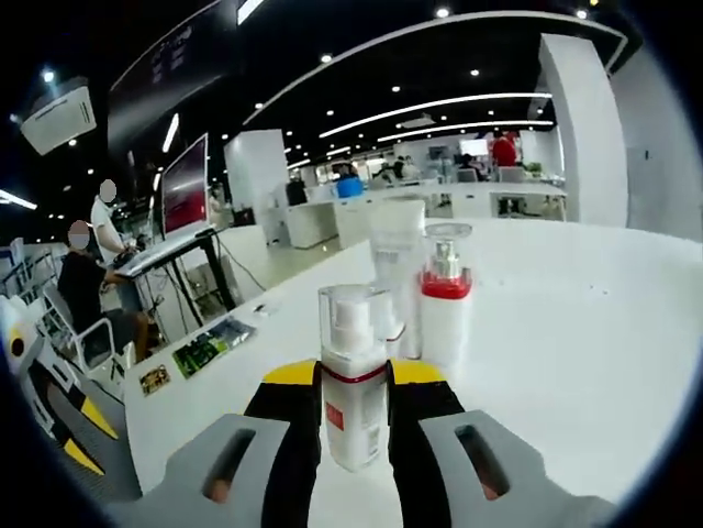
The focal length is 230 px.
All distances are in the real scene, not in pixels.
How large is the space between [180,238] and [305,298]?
1.086 ft

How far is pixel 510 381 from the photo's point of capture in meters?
0.19

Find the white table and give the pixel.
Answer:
(571, 330)

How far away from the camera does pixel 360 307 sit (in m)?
0.10

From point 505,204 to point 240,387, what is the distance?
13.767 ft

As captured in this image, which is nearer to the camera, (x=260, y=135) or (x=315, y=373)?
(x=315, y=373)

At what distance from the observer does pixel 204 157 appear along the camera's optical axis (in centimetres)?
44.1

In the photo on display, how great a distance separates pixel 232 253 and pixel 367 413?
6.438 ft

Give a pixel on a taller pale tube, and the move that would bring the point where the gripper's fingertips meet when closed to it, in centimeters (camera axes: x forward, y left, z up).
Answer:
[397,275], offset (5.8, -2.4, 4.3)

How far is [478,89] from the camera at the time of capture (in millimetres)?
3150

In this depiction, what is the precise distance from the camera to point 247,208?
4205 millimetres

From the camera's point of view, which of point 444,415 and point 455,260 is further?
point 455,260

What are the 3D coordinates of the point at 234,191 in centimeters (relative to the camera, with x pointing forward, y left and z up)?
(428.0, 250.1, 142.4)

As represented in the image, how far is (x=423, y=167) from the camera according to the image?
4.95 meters

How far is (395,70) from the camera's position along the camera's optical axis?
274.9 centimetres

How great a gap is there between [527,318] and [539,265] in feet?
0.76

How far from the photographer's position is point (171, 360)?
0.971 feet

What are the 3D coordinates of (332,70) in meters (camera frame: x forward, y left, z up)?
(2.620, 0.321, 2.822)

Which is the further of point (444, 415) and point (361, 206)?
point (361, 206)
